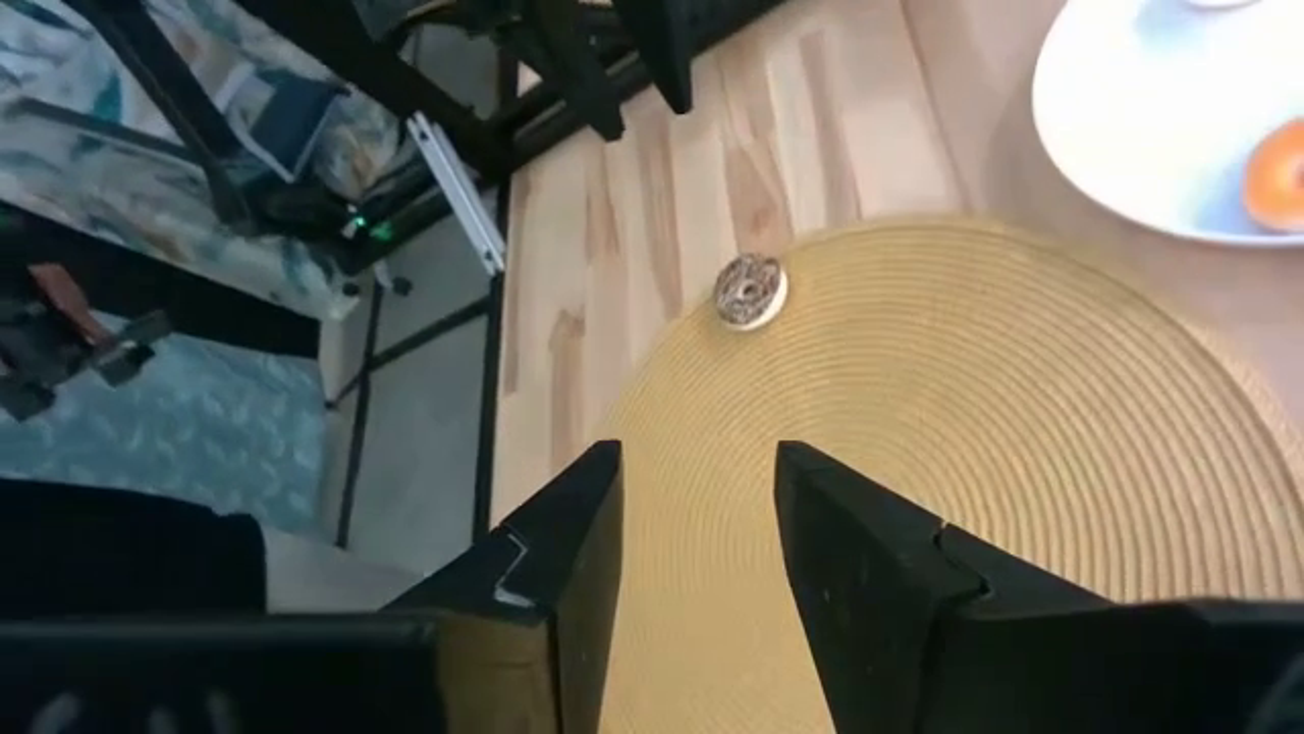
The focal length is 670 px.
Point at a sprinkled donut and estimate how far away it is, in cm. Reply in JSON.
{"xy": [748, 284], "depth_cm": 40.5}
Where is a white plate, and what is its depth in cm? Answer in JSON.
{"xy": [1170, 78], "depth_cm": 31.3}
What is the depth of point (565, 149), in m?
0.611
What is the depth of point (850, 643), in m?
0.078
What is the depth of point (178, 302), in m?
2.165
